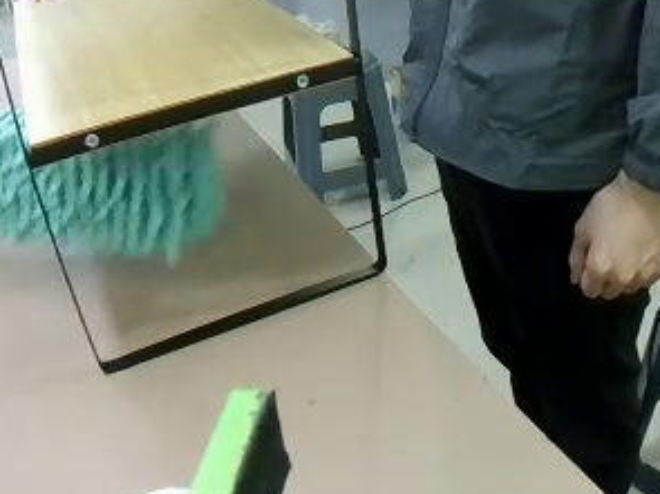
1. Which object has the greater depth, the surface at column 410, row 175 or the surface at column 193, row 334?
The surface at column 410, row 175
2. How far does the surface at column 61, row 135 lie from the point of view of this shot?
43.5 cm
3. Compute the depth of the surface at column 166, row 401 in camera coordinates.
49.0 cm
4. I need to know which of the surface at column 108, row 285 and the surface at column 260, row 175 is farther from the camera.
The surface at column 260, row 175
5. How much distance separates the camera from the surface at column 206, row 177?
57.6 cm
